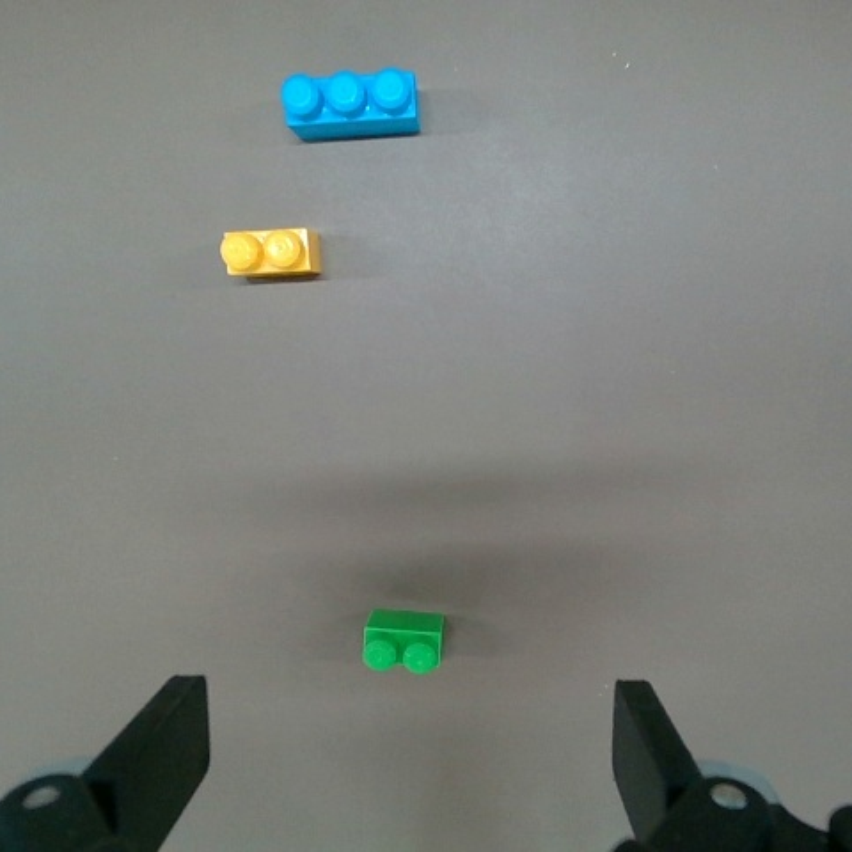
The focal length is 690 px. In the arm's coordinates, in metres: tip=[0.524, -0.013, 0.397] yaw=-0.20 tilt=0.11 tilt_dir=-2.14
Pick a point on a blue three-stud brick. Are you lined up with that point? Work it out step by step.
Blue three-stud brick: pixel (348, 105)
Spot straight below the gripper: (464, 415)
Gap right in the image ~ -0.074 m
Gap up in the image ~ 0.229 m
Image right, in the arm's axes = (cos(yaw), sin(yaw)) = (cos(-0.20), sin(-0.20)) = (0.980, -0.199)
Image up, in the arm's axes = (-sin(yaw), cos(yaw)) = (0.199, 0.980)
Move = gap right * image right + gap up * image up = -0.074 * (0.980, -0.199) + 0.229 * (0.199, 0.980) = (-0.027, 0.239) m
Target = tip + move = (0.524, -0.013) + (-0.027, 0.239) = (0.497, 0.226) m
Distance to move = sqrt((-0.027)**2 + 0.239**2) = 0.241 m
Lined up (within 0.02 m)? 0.241 >= 0.02, so no
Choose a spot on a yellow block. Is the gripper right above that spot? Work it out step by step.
Yellow block: pixel (284, 252)
Spot straight below the gripper: (464, 415)
Gap right in the image ~ -0.126 m
Gap up in the image ~ 0.130 m
Image right, in the arm's axes = (cos(yaw), sin(yaw)) = (cos(-0.20), sin(-0.20)) = (0.980, -0.199)
Image up, in the arm's axes = (-sin(yaw), cos(yaw)) = (0.199, 0.980)
Move = gap right * image right + gap up * image up = -0.126 * (0.980, -0.199) + 0.130 * (0.199, 0.980) = (-0.098, 0.152) m
Target = tip + move = (0.524, -0.013) + (-0.098, 0.152) = (0.426, 0.139) m
Distance to move = sqrt((-0.098)**2 + 0.152**2) = 0.181 m
Lined up (within 0.02 m)? 0.181 >= 0.02, so no
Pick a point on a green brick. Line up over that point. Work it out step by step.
Green brick: pixel (400, 638)
Spot straight below the gripper: (464, 415)
Gap right in the image ~ -0.055 m
Gap up in the image ~ -0.173 m
Image right, in the arm's axes = (cos(yaw), sin(yaw)) = (cos(-0.20), sin(-0.20)) = (0.980, -0.199)
Image up, in the arm's axes = (-sin(yaw), cos(yaw)) = (0.199, 0.980)
Move = gap right * image right + gap up * image up = -0.055 * (0.980, -0.199) + (-0.173) * (0.199, 0.980) = (-0.088, -0.159) m
Target = tip + move = (0.524, -0.013) + (-0.088, -0.159) = (0.436, -0.172) m
Distance to move = sqrt((-0.088)**2 + (-0.159)**2) = 0.182 m
Lined up already (within 0.02 m)? 0.182 >= 0.02, so no
